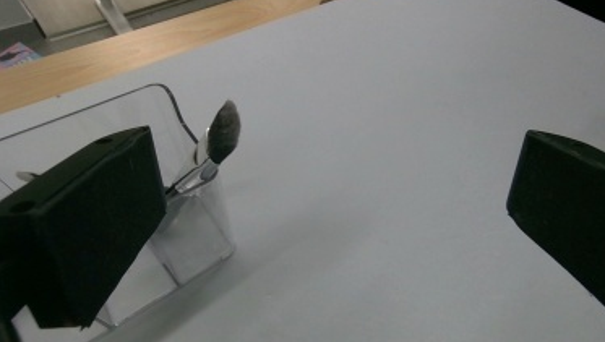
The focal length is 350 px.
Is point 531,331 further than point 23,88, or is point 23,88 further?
point 23,88

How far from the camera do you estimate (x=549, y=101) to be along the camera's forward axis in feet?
1.131

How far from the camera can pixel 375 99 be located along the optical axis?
0.335m

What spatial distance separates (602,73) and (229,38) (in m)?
0.415

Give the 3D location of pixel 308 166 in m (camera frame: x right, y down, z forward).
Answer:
(0.005, -0.004, 0.284)

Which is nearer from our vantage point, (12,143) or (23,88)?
(12,143)

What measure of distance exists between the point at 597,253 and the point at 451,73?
13.32 inches

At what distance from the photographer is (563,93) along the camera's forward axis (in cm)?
35.3

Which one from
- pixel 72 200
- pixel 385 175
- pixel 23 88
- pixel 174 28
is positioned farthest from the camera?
pixel 174 28

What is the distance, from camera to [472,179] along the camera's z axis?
0.924 ft

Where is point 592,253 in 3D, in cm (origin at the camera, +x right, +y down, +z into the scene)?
(5.7, 1.6, 6.6)

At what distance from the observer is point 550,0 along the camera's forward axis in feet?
1.578

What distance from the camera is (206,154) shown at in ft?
0.498

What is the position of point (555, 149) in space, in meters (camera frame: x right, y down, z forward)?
(0.054, -0.005, 0.073)

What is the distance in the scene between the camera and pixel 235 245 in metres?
0.237

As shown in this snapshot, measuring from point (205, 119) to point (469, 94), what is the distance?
256 mm

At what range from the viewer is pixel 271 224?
250 mm

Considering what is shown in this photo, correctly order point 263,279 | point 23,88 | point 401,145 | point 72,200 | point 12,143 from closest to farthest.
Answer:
point 72,200
point 12,143
point 263,279
point 401,145
point 23,88

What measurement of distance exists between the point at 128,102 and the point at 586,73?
45.3cm

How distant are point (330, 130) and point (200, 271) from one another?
0.157 meters

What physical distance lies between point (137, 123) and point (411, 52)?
0.304 metres

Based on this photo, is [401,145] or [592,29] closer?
[401,145]

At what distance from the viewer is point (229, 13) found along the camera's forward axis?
45.7 centimetres
